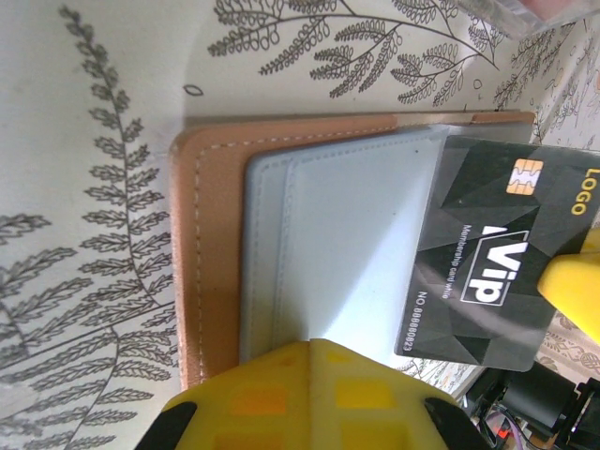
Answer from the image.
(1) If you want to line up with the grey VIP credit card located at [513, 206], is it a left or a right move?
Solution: Right
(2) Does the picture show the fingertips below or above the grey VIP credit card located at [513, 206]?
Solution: Below
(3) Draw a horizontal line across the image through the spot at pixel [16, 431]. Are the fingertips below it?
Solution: No
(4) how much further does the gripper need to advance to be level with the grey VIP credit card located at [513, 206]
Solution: 3.1 centimetres
